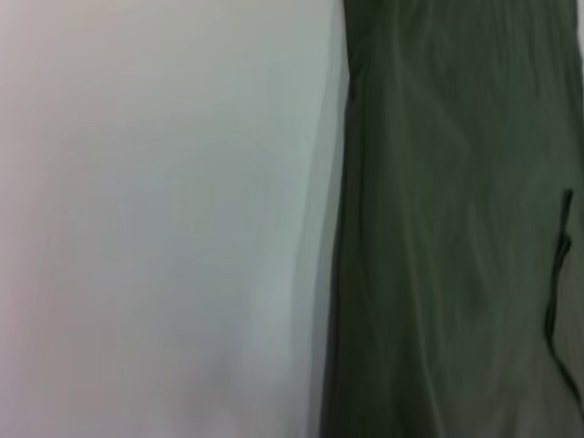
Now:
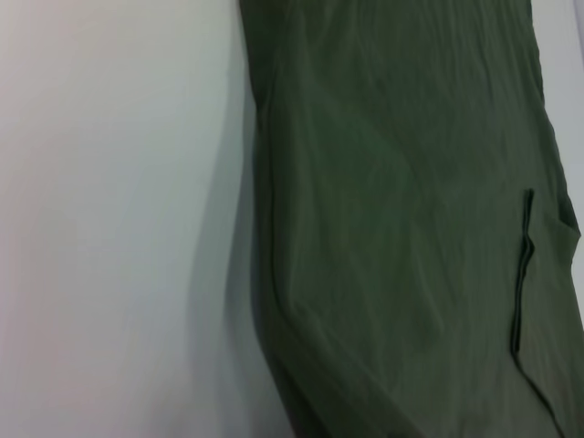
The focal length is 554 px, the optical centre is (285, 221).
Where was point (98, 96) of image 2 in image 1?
[238, 46]
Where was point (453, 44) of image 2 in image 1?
[508, 42]
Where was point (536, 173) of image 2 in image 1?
[574, 175]
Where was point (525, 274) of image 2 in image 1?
[561, 265]
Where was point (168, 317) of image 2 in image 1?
[281, 240]
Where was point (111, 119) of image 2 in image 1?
[247, 66]
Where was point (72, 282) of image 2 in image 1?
[217, 196]
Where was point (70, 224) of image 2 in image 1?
[217, 149]
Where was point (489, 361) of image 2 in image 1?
[527, 339]
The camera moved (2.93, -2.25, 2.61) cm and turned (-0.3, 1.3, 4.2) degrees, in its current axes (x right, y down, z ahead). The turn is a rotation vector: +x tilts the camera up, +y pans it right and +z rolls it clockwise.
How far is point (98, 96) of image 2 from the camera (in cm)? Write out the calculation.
In image 1: (238, 46)
Lens distortion: small
Without the rotation = (238, 46) rotated by (0.3, -1.3, -4.2) degrees = (212, 47)
Disparity in x = 212 - 98 = 114 px
Pixels from centre = 212 - 285 = -73 px
Depth = (focal length × move right - pixels from centre × move ahead) / disparity = (554 × 2.93 - (-73) × 2.61) / 114 = (1623.22 - (-190.53)) / 114 = 1813.75 / 114 = 15.9 cm
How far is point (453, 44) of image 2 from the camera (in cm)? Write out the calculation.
In image 1: (508, 42)
Lens distortion: small
Without the rotation = (508, 42) rotated by (0.3, -1.3, -4.2) degrees = (480, 25)
Disparity in x = 480 - 453 = 27 px
Pixels from centre = 480 - 285 = 195 px
Depth = (focal length × move right - pixels from centre × move ahead) / disparity = (554 × 2.93 - 195 × 2.61) / 27 = (1623.22 - 508.95) / 27 = 1114.27 / 27 = 41.3 cm
